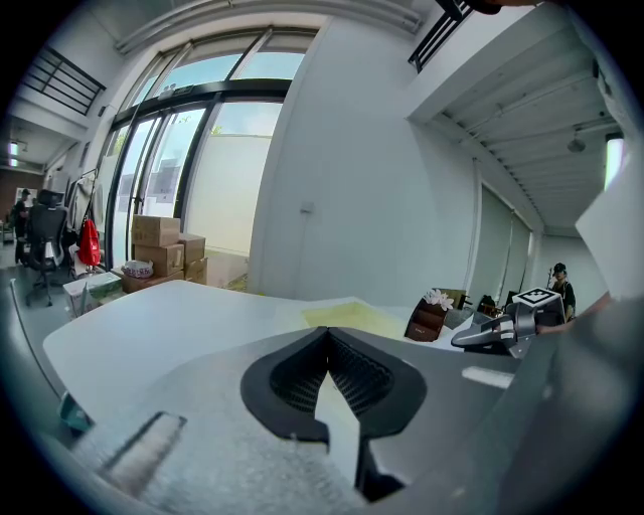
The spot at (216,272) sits 139 cm from the camera.
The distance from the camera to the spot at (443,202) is 124 cm.
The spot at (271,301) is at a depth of 56 cm.
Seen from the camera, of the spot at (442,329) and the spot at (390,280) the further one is the spot at (390,280).
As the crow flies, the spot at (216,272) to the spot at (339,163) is 156 cm.
